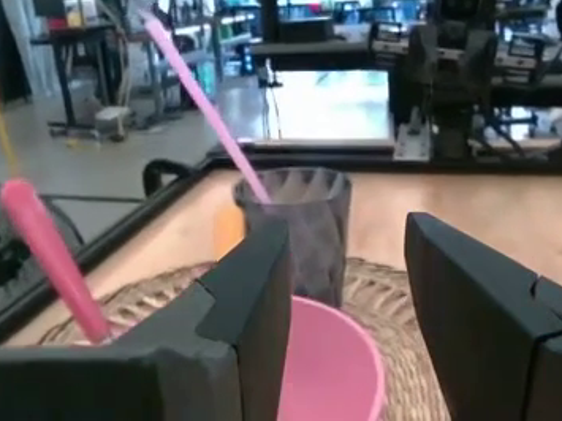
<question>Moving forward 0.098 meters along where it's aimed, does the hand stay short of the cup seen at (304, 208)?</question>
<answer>Yep.</answer>
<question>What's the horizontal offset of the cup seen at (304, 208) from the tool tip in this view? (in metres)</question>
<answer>Left: 0.006 meters.</answer>
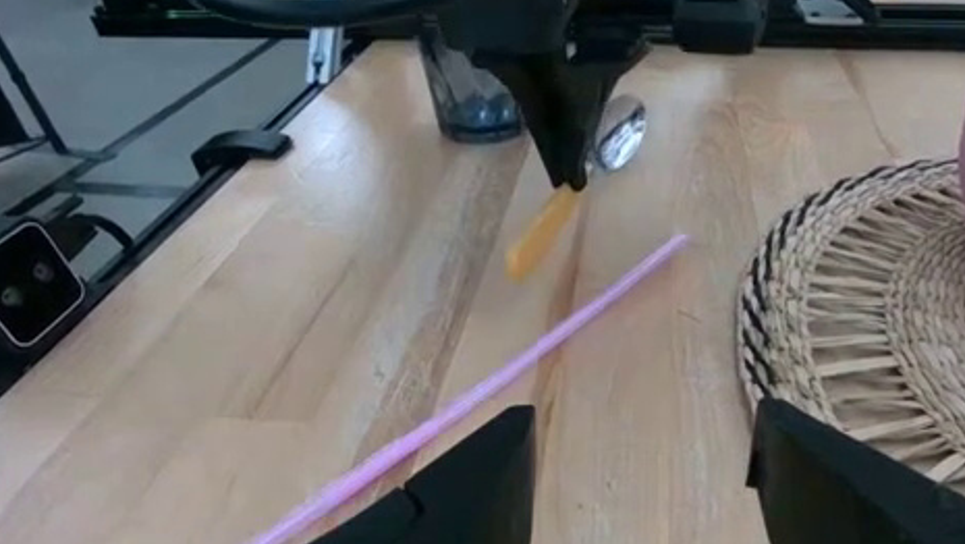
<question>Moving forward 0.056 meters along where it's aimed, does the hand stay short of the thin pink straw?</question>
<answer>Yep.</answer>
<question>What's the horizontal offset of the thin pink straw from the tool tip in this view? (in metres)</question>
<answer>Left: 0.095 meters.</answer>
